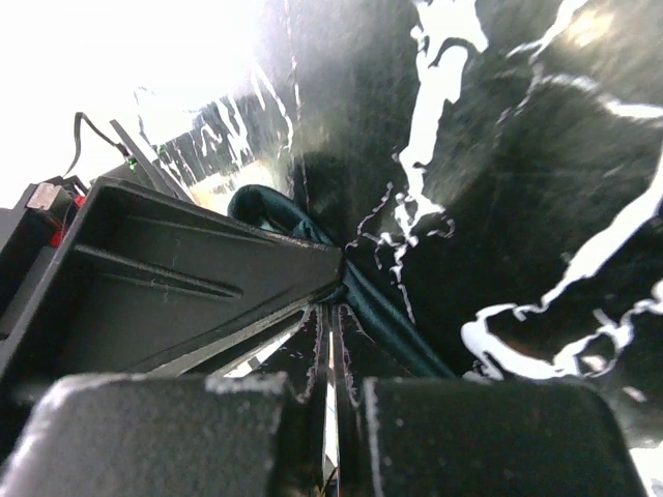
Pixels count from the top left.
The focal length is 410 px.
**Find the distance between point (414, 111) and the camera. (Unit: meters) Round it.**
0.07 meters

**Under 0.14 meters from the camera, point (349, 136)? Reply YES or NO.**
YES

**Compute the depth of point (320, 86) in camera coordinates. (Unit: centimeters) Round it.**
9 centimeters

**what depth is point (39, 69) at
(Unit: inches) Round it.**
24 inches

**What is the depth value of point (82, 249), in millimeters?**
115 millimeters

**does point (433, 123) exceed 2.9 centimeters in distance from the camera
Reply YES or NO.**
YES

